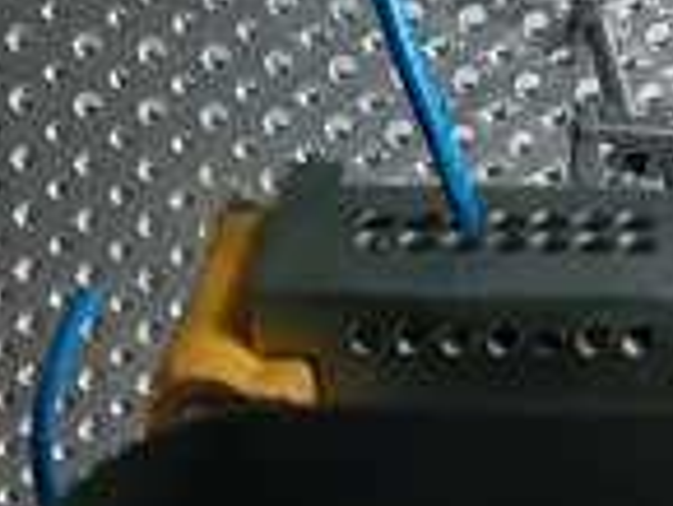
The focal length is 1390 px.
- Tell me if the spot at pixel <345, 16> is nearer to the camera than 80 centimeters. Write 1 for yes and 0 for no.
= 1
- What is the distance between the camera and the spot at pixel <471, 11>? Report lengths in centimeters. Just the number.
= 43.7
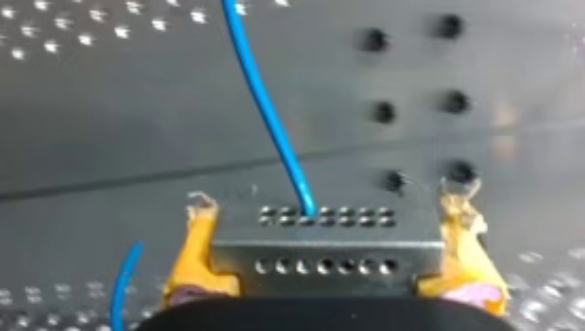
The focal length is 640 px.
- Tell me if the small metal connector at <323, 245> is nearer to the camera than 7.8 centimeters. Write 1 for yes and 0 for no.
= 0
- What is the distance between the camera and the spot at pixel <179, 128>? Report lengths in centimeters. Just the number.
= 31.8
